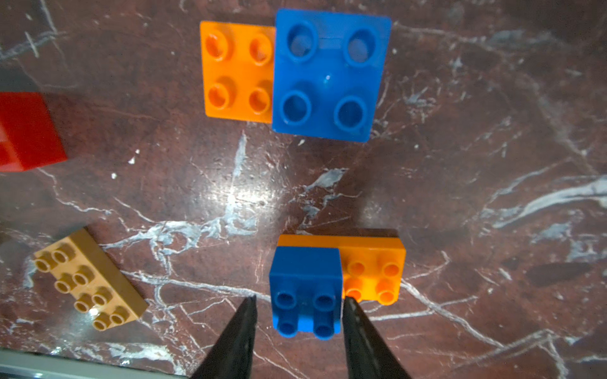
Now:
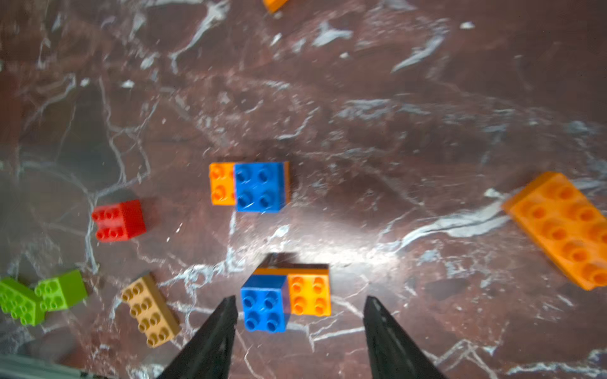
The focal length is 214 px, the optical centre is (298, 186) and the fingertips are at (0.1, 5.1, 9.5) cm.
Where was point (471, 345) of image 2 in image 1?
[552, 334]
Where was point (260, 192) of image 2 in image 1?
[342, 90]
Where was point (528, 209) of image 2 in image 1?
out of view
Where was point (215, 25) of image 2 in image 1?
out of view
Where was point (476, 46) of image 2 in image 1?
out of view
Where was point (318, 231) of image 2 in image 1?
[394, 183]
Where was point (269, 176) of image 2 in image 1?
[376, 48]
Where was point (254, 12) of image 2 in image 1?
out of view
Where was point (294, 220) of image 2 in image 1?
[356, 161]
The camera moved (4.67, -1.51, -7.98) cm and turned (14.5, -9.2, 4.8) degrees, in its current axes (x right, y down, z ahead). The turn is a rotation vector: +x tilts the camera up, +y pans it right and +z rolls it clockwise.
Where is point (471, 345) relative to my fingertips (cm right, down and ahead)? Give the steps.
Same point in image 1: (552, 334)
Lens distortion: small
Without the rotation = (552, 334) rotated by (-14.5, 9.2, -4.8) degrees = (787, 465)
Disparity in x = 787 - 471 = 316 px
Pixels from centre = 787 - 298 = 489 px
Depth = (focal length · move right - pixels from centre · move ahead) / disparity = (214 · 4.67 - 489 · (-7.98)) / 316 = (999.38 - (-3902.22)) / 316 = 4901.6 / 316 = 15.5 cm
Right of the camera ≈ 12.6 cm
Down from the camera ≈ 10.8 cm
From the fingertips = (right, down, depth) - fingertips = (12.6, 10.8, 15.5) - (0.1, 5.1, 9.5) = (12.5, 5.7, 6.0) cm
Between the fingers? no
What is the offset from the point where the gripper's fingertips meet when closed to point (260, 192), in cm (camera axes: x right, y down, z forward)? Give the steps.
Same point in image 1: (342, 90)
Lens distortion: small
Without the rotation = (342, 90) rotated by (-14.5, 9.2, -4.8) degrees = (369, 142)
Disparity in x = 369 - 260 = 109 px
Pixels from centre = 369 - 298 = 71 px
Depth = (focal length · move right - pixels from centre · move ahead) / disparity = (214 · 4.67 - 71 · (-7.98)) / 109 = (999.38 - (-566.58)) / 109 = 1565.96 / 109 = 14.4 cm
Right of the camera = (x - centre x) · depth / focal length = (260 - 298) · 14.4 / 214 = -2.6 cm
Down from the camera = (y - centre y) · depth / focal length = (192 - 186) · 14.4 / 214 = 0.4 cm
From the fingertips = (right, down, depth) - fingertips = (-2.6, 0.4, 14.4) - (0.1, 5.1, 9.5) = (-2.7, -4.7, 4.9) cm
Between the fingers? no
